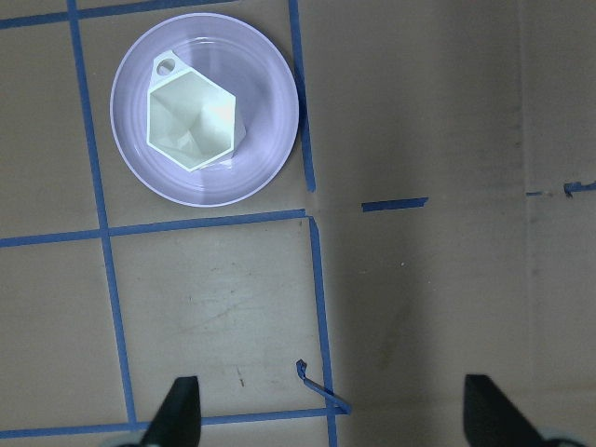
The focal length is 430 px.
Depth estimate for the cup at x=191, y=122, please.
0.465 m.
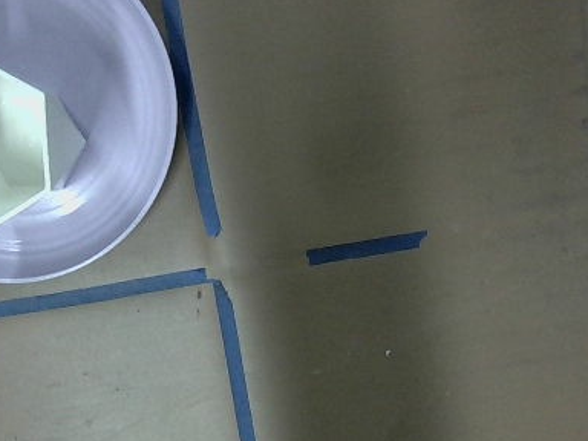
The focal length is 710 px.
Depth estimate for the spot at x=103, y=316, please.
0.439 m.
